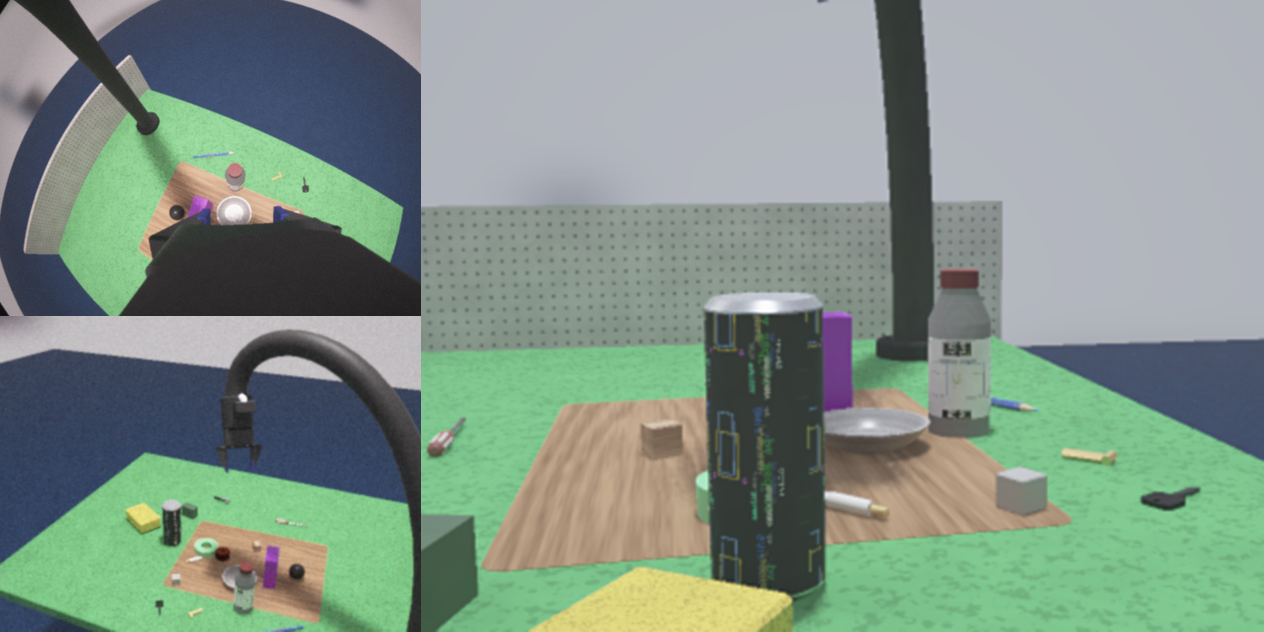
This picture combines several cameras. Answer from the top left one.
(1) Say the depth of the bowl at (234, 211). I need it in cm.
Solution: Roughly 42.5 cm
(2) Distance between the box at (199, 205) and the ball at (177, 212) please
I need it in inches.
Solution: Roughly 3.4 in
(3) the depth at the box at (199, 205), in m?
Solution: Roughly 0.360 m
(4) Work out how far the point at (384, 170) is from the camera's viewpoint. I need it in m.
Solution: Roughly 0.881 m
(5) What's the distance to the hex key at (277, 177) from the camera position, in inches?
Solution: Roughly 17.2 in
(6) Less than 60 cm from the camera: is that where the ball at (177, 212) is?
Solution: Yes
